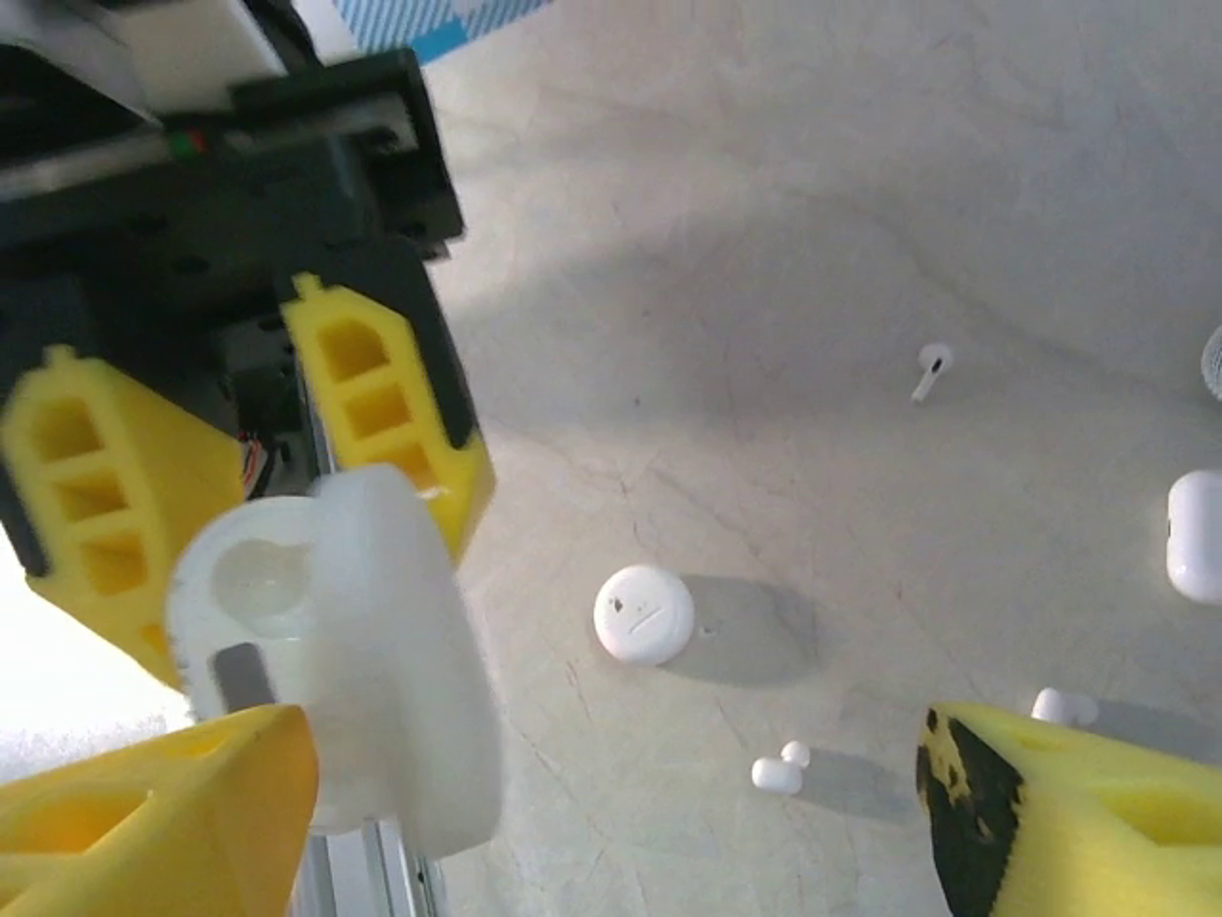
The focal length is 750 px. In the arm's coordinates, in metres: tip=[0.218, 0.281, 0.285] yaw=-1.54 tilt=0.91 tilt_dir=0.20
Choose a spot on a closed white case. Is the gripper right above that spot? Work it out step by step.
Closed white case: pixel (1198, 537)
Where the gripper would land: (743, 791)
Error right in the image ~ 0.198 m
Error up in the image ~ 0.094 m
Image right, in the arm's axes = (cos(yaw), sin(yaw)) = (cos(-1.54), sin(-1.54)) = (0.031, -1.000)
Image up, in the arm's axes = (-sin(yaw), cos(yaw)) = (1.000, 0.031)
Move = error right * image right + error up * image up = 0.198 * (0.031, -1.000) + 0.094 * (1.000, 0.031) = (0.100, -0.195) m
New position = tip + move = (0.218, 0.281) + (0.100, -0.195) = (0.318, 0.086) m
Distance to move = sqrt(0.100**2 + (-0.195)**2) = 0.219 m
Lined up (within 0.02 m)? 0.219 >= 0.02, so no
